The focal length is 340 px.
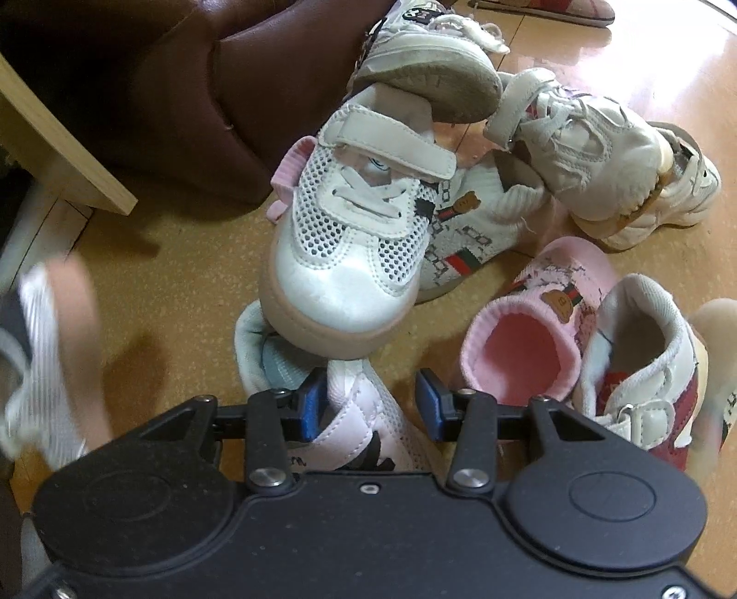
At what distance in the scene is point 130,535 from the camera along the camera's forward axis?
34mm

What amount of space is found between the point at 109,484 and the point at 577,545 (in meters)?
0.082

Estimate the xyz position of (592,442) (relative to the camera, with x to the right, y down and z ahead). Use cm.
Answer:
(5.0, 3.1, 6.1)

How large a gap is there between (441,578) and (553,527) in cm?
2.0

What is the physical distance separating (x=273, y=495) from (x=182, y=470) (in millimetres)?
19

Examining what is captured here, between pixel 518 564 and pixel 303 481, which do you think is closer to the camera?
pixel 518 564

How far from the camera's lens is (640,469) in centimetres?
4.8

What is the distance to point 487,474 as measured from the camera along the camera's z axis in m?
0.058

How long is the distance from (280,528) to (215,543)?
0.011m

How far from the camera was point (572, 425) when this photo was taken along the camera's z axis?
0.076m

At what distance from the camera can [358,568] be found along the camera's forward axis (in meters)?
0.038

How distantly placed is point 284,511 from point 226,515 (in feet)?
0.033

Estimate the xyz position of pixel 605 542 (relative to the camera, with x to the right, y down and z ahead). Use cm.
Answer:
(3.6, 3.7, 3.4)

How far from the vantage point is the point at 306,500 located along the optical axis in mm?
52

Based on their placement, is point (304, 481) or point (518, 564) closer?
point (518, 564)

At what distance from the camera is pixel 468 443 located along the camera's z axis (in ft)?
0.229

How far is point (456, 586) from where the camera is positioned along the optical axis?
34 millimetres

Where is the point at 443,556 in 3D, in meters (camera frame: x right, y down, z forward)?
(0.010, 0.037, 0.039)

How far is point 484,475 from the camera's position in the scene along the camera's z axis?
5.8cm

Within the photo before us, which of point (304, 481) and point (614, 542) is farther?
point (304, 481)
